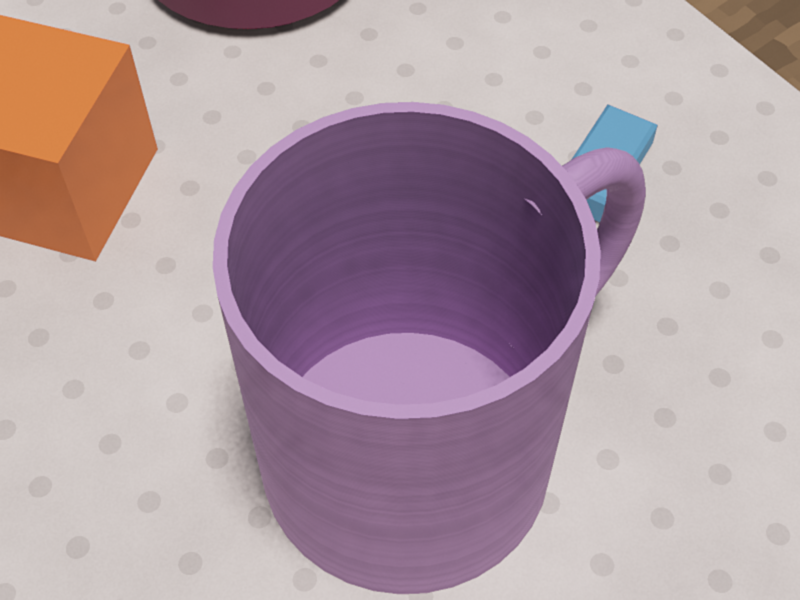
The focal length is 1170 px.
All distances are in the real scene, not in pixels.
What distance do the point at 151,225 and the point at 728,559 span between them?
200mm

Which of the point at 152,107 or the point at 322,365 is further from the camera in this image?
the point at 152,107

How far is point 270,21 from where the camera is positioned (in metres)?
0.411

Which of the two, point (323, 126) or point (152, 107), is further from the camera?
point (152, 107)

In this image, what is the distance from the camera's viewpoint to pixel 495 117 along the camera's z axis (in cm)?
39.8

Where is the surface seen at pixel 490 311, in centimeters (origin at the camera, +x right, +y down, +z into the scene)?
(2.5, 0.3, 32.1)

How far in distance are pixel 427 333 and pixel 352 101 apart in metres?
0.099

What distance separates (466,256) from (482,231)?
0.55 inches

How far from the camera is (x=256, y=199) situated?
0.853ft

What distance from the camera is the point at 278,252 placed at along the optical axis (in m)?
0.284

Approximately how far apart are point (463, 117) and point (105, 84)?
128 mm

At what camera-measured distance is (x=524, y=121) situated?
397mm

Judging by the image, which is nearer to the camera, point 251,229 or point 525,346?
point 251,229

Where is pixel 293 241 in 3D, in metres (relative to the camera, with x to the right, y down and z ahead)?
(-0.026, -0.014, 0.287)

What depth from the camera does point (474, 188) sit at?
0.283 metres

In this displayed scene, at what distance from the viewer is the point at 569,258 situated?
26.2 cm

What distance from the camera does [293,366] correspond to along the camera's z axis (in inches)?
12.94

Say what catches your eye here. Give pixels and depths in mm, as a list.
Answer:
- mug (413, 312): 337 mm
